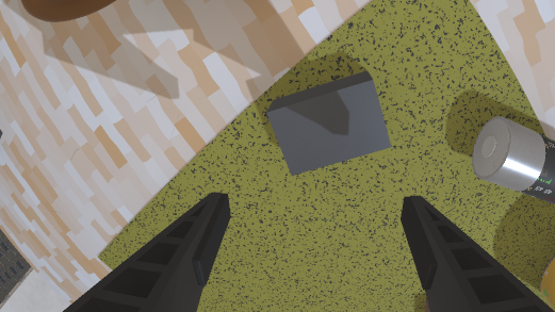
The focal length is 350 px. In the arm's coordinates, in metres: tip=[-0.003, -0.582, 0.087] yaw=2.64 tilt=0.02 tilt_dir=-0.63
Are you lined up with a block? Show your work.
Block: at (329, 124)
Spot straight below the gripper: (318, 158)
Error right in the picture ≈ 0.004 m
Error up in the picture ≈ 0.017 m
Picture right, in the arm's axes = (cos(yaw), sin(yaw)) = (cos(2.64), sin(2.64)) = (-0.877, 0.481)
Picture up, in the arm's axes = (-sin(yaw), cos(yaw)) = (-0.481, -0.877)
Move = error right × picture right + error up × picture up = 0.004 × (-0.877, 0.481) + 0.017 × (-0.481, -0.877) = (-0.012, -0.013) m
Goal = tip + move = (-0.003, -0.582) + (-0.012, -0.013) = (-0.015, -0.595) m
Length of the move = √((-0.012)² + (-0.013)²) = 0.018 m
Lined up (within 0.02 m)? 0.018 < 0.02, so yes
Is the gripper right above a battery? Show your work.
Battery: at (527, 162)
Spot straight below the gripper: (318, 158)
Error right in the picture ≈ 0.100 m
Error up in the picture ≈ 0.006 m
Picture right, in the arm's axes = (cos(yaw), sin(yaw)) = (cos(2.64), sin(2.64)) = (-0.877, 0.481)
Picture up, in the arm's axes = (-sin(yaw), cos(yaw)) = (-0.481, -0.877)
Move = error right × picture right + error up × picture up = 0.100 × (-0.877, 0.481) + 0.006 × (-0.481, -0.877) = (-0.091, 0.043) m
Goal = tip + move = (-0.003, -0.582) + (-0.091, 0.043) = (-0.094, -0.539) m
Length of the move = √((-0.091)² + 0.043²) = 0.101 m
Lined up (within 0.02 m)? 0.101 ≥ 0.02, so no
